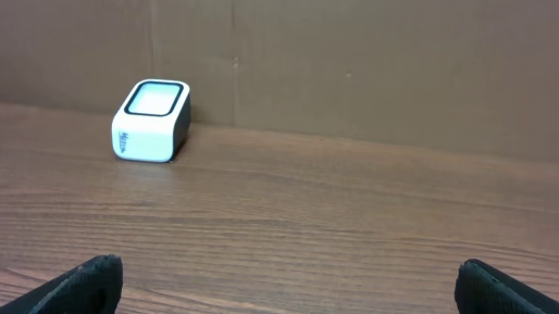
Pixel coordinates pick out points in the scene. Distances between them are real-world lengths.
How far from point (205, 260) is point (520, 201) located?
421 mm

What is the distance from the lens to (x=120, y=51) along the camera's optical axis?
626 mm

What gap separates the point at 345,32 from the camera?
54.9cm

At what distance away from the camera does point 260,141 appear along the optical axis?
23.63 inches

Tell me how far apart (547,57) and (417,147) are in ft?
0.771

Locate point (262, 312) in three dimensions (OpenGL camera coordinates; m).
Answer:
(-0.014, -0.131, -0.301)

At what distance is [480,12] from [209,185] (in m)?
0.466

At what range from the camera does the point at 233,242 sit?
1.233 ft

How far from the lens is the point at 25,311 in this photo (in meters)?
0.066

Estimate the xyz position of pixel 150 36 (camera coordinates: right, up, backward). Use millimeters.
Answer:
(-221, 208, -604)

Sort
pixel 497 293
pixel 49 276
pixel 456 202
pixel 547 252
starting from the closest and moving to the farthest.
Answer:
pixel 497 293, pixel 49 276, pixel 547 252, pixel 456 202

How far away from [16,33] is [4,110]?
0.145 meters

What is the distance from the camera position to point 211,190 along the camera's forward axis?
461mm

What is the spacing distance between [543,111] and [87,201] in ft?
2.233

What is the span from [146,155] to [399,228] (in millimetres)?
358

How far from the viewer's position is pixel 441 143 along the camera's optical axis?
1.986 ft

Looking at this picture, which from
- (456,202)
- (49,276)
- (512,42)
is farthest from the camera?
(512,42)

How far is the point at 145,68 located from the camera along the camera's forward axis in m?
0.633

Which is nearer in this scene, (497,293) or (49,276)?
(497,293)

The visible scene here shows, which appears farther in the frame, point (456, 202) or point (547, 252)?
point (456, 202)

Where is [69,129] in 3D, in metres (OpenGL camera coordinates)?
(-0.359, 0.047, -0.608)

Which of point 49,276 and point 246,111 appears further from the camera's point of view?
point 246,111

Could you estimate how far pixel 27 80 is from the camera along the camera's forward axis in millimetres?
685
